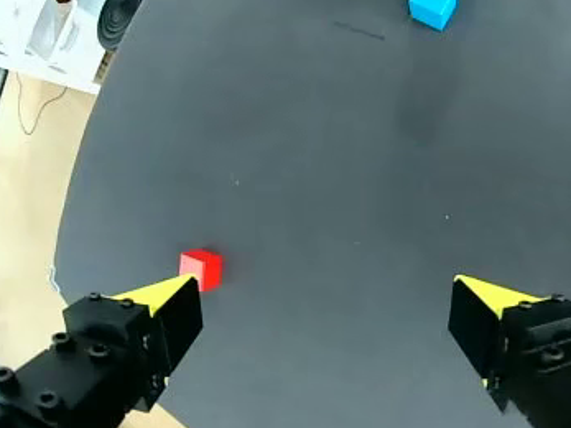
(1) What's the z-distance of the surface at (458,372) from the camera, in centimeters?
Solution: 25.2 cm
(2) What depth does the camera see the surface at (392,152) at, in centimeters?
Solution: 26.4 cm
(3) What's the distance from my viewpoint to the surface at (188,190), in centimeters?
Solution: 34.7 cm
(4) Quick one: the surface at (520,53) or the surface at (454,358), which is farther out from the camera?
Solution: The surface at (454,358)
